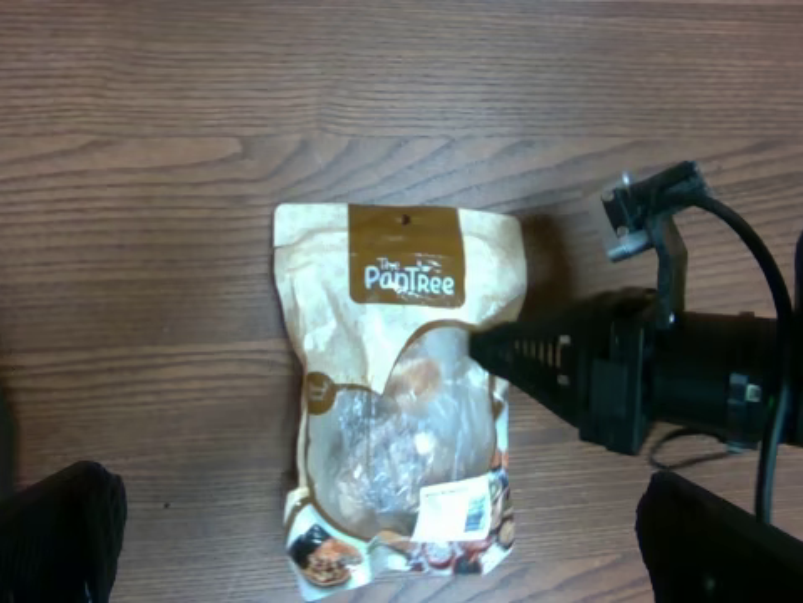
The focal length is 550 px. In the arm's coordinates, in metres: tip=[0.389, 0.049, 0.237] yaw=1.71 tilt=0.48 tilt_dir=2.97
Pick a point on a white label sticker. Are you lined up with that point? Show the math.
White label sticker: pixel (454, 503)
Going straight down, the gripper lands at: (316, 360)
Error right in the picture ≈ 0.078 m
Error up in the picture ≈ -0.082 m
Picture right, in the arm's axes = (cos(yaw), sin(yaw)) = (cos(1.71), sin(1.71)) = (-0.139, 0.990)
Picture up, in the arm's axes = (-sin(yaw), cos(yaw)) = (-0.990, -0.139)
Move = error right × picture right + error up × picture up = 0.078 × (-0.139, 0.990) + (-0.082) × (-0.990, -0.139) = (0.070, 0.089) m
New position = tip + move = (0.389, 0.049) + (0.070, 0.089) = (0.459, 0.138) m
Length of the move = √(0.070² + 0.089²) = 0.113 m
Lined up (within 0.02 m)? 0.113 ≥ 0.02, so no
